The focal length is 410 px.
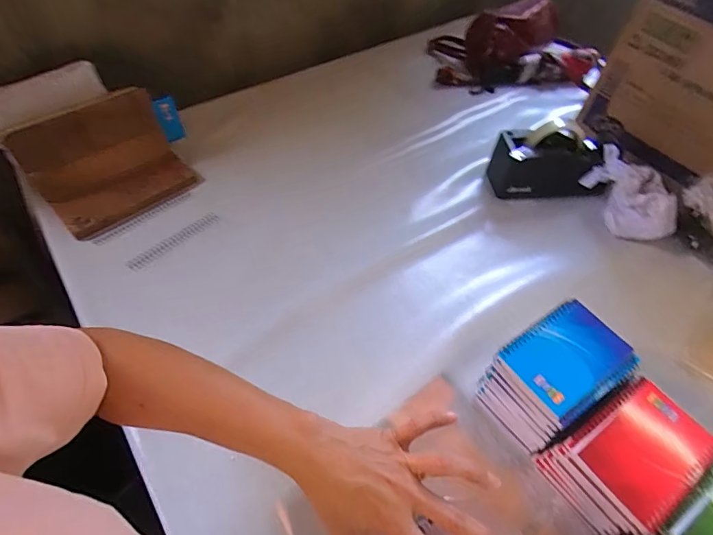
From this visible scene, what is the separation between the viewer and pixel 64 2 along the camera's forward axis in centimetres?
77.5

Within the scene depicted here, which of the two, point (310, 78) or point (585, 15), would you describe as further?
point (585, 15)

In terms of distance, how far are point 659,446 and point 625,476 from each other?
5.0 cm

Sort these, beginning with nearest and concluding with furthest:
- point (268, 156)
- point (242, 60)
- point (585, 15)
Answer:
point (268, 156) < point (242, 60) < point (585, 15)

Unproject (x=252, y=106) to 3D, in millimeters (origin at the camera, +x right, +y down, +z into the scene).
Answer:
(-208, -322, 830)

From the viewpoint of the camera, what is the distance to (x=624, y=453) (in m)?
0.395

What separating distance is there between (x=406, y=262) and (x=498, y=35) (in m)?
0.594

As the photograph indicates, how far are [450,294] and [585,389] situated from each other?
21.2 cm

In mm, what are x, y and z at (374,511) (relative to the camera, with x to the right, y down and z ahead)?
(13, 176, 299)

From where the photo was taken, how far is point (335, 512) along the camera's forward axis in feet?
0.983

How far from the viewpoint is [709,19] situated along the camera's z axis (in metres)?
0.591

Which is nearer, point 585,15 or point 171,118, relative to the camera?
point 171,118

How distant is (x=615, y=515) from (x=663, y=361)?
23.2 centimetres

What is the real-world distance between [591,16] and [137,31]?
1.378 m

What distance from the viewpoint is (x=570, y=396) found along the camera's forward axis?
1.357 ft

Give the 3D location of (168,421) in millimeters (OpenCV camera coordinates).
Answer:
(-145, 118, 318)

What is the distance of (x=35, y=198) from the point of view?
2.041 ft

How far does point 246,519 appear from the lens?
431 millimetres

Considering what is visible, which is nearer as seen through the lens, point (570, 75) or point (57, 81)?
point (57, 81)

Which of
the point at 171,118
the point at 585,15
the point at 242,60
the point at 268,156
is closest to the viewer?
the point at 171,118

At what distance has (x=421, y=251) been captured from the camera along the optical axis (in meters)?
0.617

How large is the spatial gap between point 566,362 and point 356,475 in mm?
263

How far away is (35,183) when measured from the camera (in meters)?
0.627
